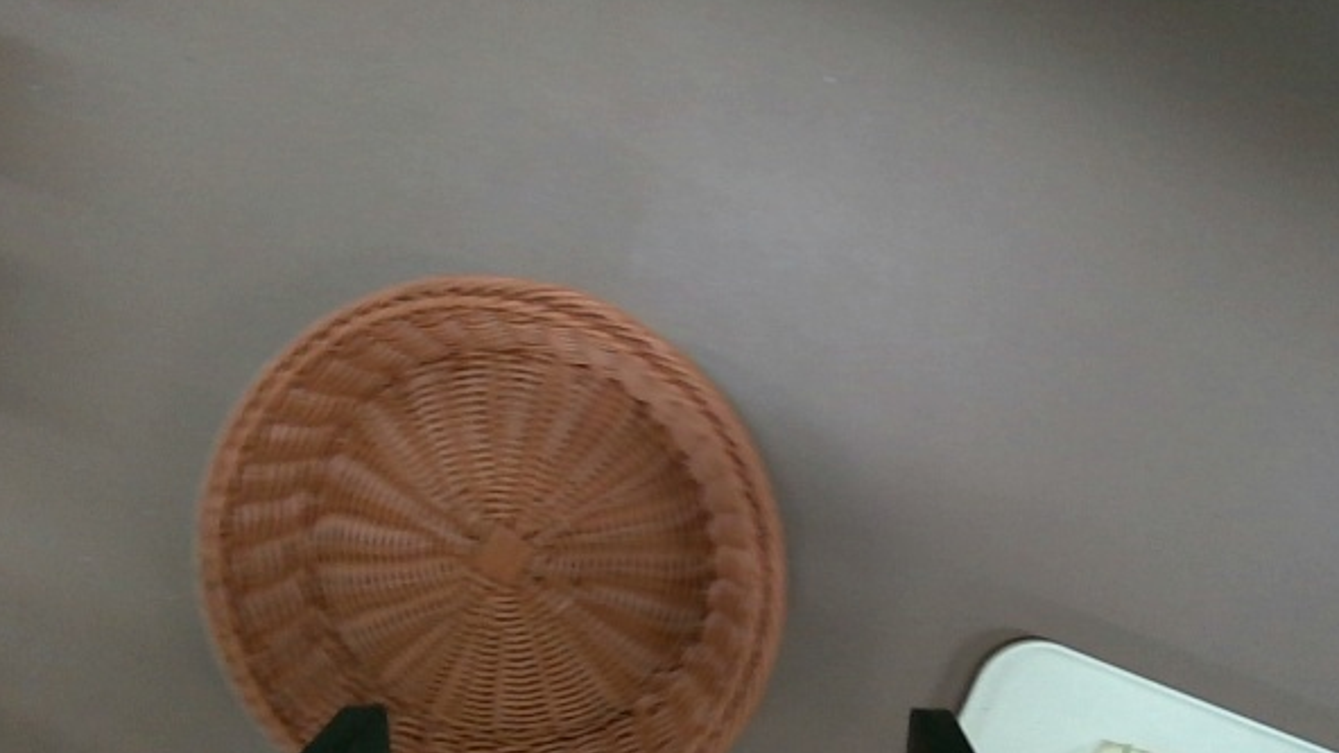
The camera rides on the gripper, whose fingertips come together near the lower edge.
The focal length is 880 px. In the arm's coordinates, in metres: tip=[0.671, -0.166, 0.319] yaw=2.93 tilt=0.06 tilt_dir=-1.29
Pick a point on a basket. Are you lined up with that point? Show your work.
Basket: pixel (491, 518)
Where the gripper would land: (709, 481)
Gap right in the picture ≈ -0.119 m
Gap up in the picture ≈ -0.023 m
Picture right, in the arm's axes = (cos(yaw), sin(yaw)) = (cos(2.93), sin(2.93)) = (-0.978, 0.210)
Picture up, in the arm's axes = (-sin(yaw), cos(yaw)) = (-0.210, -0.978)
Move = gap right × picture right + gap up × picture up = -0.119 × (-0.978, 0.210) + (-0.023) × (-0.210, -0.978) = (0.121, -0.002) m
Target = tip + move = (0.671, -0.166) + (0.121, -0.002) = (0.792, -0.168) m
Distance to move = √(0.121² + (-0.002)²) = 0.121 m
Lined up (within 0.02 m)? 0.121 ≥ 0.02, so no
